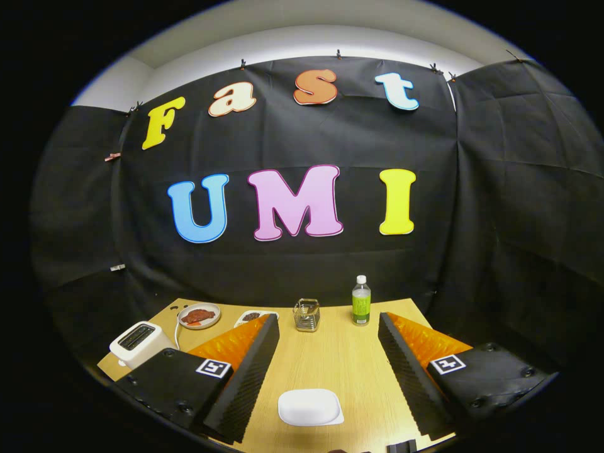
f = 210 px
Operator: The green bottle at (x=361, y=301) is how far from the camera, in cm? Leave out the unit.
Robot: 58.9
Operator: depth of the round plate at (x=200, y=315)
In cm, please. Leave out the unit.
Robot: 73.5
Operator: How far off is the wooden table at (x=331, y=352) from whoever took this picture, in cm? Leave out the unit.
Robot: 50.4
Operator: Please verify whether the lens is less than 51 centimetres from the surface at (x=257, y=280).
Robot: no
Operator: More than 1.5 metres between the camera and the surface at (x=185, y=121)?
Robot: no
